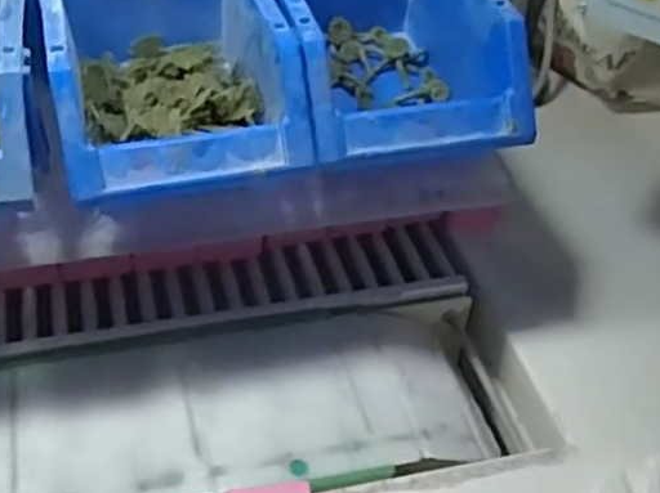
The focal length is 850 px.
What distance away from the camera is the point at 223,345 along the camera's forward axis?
51.7cm

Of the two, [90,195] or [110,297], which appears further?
[110,297]

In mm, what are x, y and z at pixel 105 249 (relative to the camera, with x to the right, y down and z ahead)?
(-115, 1, 429)

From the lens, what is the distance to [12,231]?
43.1cm

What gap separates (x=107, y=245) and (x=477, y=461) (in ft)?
0.773

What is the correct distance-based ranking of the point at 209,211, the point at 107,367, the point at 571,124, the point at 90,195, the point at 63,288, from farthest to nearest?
the point at 571,124
the point at 63,288
the point at 107,367
the point at 209,211
the point at 90,195

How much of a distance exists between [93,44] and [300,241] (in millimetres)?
189

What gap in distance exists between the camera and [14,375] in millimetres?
490

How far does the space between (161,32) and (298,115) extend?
0.158 m

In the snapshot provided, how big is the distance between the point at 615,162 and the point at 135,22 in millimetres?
393

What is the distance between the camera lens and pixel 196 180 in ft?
1.379

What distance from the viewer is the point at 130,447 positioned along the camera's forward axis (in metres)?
0.453

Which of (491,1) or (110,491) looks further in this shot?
(491,1)

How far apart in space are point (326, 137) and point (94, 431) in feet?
0.668

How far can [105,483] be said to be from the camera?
1.428 ft

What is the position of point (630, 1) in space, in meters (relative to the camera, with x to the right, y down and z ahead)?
(0.167, -0.135, 0.479)

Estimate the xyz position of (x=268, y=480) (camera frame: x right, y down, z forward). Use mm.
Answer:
(-32, 124, 443)

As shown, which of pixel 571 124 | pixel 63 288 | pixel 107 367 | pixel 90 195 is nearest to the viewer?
pixel 90 195

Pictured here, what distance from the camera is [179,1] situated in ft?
1.757

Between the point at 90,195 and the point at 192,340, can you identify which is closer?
the point at 90,195

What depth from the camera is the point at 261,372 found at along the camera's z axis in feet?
1.624

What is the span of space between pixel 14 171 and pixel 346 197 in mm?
174

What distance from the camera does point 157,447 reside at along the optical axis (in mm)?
454
